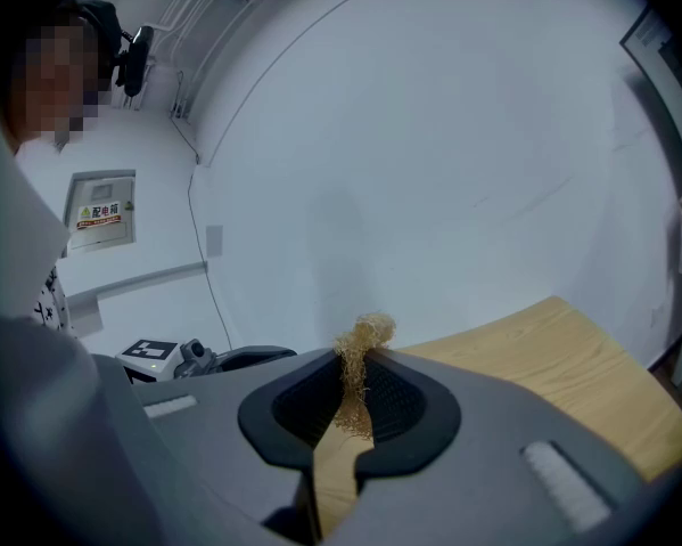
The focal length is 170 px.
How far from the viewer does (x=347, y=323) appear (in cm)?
58.6

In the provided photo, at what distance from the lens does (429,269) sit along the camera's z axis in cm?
41.7

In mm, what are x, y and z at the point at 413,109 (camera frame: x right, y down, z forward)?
(190, -436, 324)

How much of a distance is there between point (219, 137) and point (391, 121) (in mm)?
1139

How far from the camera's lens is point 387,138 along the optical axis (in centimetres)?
38.3

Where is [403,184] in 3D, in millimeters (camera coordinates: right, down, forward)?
(162, -232, 398)

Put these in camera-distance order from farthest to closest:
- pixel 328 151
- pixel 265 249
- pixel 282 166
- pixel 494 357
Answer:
pixel 265 249, pixel 282 166, pixel 328 151, pixel 494 357

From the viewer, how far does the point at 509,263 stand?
0.312 metres

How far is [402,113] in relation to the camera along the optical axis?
34.2 centimetres

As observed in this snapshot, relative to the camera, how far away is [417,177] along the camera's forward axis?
0.376 meters

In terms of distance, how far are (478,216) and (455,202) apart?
6.5 cm

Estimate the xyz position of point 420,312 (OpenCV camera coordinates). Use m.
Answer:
(0.225, 0.116, 0.455)

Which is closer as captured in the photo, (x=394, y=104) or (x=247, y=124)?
(x=394, y=104)

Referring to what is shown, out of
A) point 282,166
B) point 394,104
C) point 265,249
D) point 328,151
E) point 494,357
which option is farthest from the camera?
point 265,249

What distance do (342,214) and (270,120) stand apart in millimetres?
580

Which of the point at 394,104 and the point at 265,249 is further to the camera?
the point at 265,249

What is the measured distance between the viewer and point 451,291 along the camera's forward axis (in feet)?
1.314

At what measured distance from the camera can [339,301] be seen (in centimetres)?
58.2

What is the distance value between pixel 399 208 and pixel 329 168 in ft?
0.852

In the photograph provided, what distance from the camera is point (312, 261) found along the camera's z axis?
0.605m

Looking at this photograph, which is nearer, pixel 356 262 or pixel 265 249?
pixel 356 262

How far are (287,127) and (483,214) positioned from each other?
735 millimetres

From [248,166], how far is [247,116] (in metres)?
0.305
